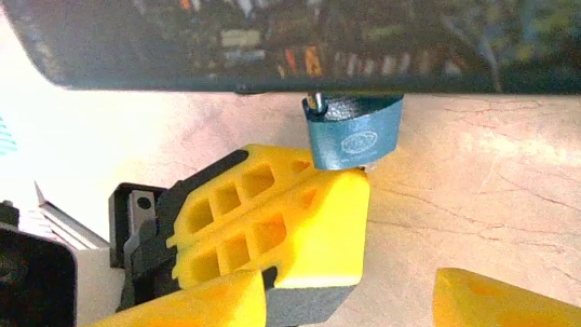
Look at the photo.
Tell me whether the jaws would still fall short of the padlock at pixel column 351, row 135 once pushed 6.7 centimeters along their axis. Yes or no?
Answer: No
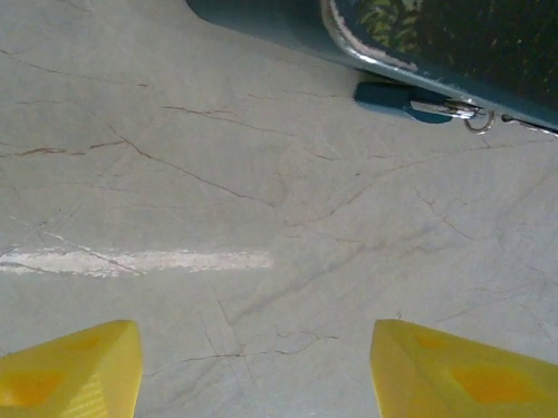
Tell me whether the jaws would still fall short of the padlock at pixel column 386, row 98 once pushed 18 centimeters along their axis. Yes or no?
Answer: No
